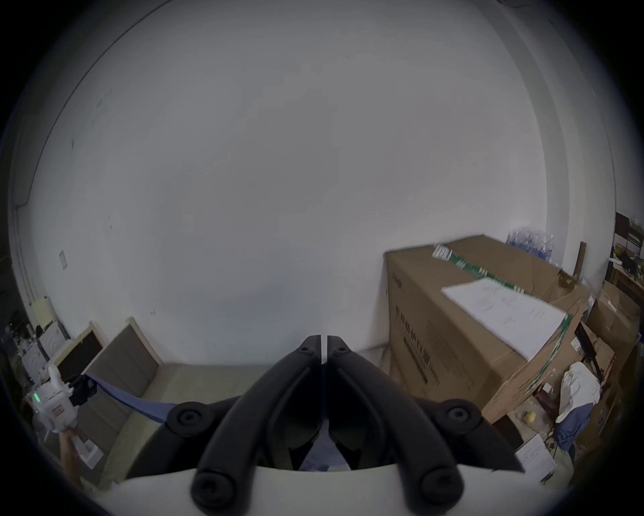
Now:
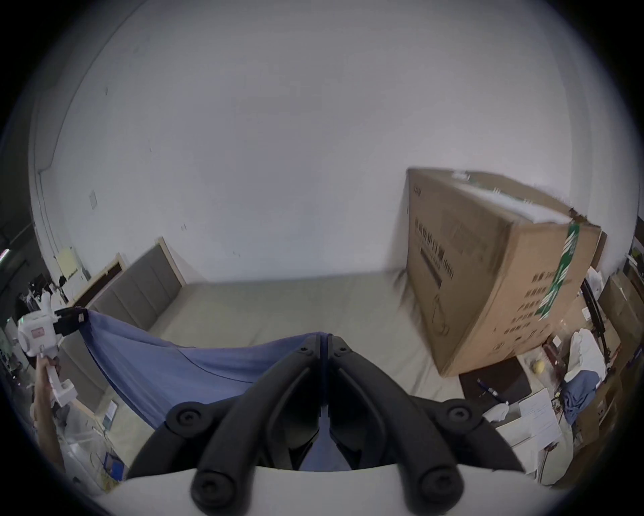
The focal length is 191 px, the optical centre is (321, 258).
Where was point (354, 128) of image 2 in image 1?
[322, 208]
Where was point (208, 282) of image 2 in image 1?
[185, 364]
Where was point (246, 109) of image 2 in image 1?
[201, 189]
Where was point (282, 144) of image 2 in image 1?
[243, 231]
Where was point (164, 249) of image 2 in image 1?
[135, 329]
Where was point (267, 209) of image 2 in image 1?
[236, 300]
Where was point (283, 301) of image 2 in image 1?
hidden
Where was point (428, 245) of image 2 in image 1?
[412, 340]
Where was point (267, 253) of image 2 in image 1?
[242, 341]
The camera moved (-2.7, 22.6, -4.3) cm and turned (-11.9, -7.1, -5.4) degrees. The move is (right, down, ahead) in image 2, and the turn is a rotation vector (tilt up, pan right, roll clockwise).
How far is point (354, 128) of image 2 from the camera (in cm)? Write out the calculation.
In image 1: (322, 208)
Lens distortion: too large to triangulate
Depth ≈ 66.8 cm
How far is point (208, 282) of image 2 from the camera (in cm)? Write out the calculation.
In image 1: (185, 364)
Lens distortion: too large to triangulate
Depth ≈ 116.1 cm
